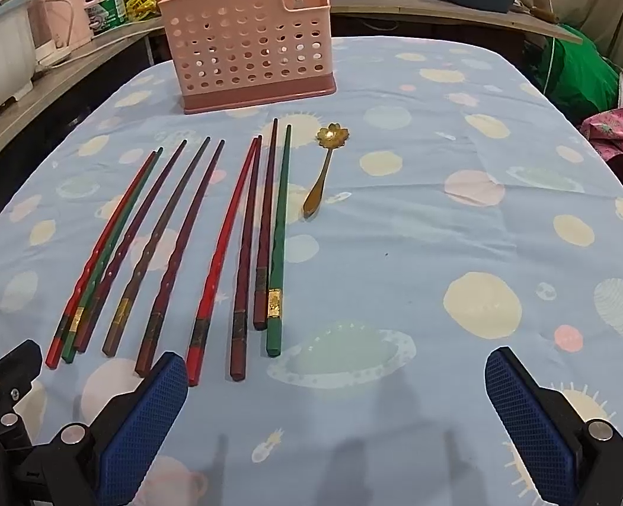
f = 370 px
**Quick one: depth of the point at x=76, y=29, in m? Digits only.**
0.638

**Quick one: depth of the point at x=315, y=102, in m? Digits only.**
0.379

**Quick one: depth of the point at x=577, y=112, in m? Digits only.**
0.825

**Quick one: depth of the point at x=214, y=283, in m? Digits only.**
0.219

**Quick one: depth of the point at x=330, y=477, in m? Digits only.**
0.141

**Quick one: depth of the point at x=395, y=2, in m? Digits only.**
0.726

